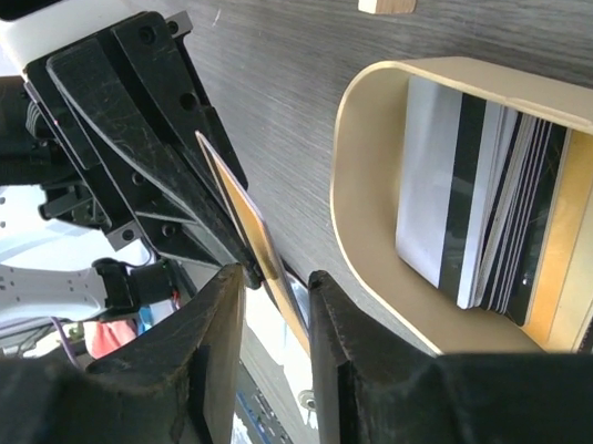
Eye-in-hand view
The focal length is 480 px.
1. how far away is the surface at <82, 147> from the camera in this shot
20.5 centimeters
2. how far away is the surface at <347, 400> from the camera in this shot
6.6 centimeters
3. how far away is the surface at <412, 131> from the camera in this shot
20.5 centimeters
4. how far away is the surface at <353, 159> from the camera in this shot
22.2 centimeters
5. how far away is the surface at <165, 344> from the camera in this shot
8.5 centimeters
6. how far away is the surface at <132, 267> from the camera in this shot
75.1 centimeters
